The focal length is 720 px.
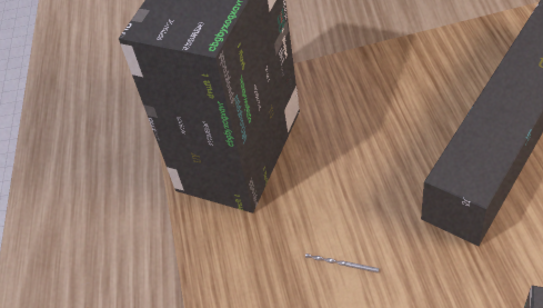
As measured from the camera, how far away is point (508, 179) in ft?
1.597

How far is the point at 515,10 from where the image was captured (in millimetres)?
624

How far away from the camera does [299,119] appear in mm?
578

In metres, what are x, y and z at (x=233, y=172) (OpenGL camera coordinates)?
(-0.026, -0.013, -0.493)

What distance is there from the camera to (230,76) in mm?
427

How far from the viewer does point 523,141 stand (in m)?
0.485

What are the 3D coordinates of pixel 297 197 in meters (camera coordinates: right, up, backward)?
(0.018, -0.032, -0.534)

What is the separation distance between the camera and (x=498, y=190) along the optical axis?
0.469 metres

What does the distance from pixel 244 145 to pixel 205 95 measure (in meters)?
0.059

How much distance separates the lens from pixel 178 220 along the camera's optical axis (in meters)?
0.533

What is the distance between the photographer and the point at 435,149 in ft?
1.792

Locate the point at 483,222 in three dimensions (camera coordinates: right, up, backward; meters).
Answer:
(0.133, -0.043, -0.471)

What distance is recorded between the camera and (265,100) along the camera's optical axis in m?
0.497
